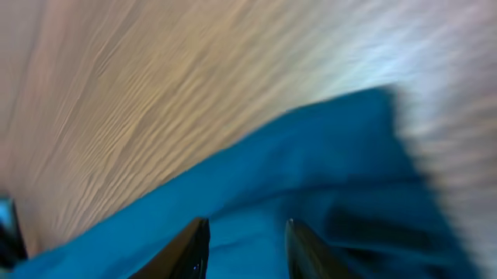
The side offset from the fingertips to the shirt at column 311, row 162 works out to 1.6 in to the right.
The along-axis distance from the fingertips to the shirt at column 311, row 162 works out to 2.5 in.
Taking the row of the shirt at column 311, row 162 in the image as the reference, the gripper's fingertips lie below it.
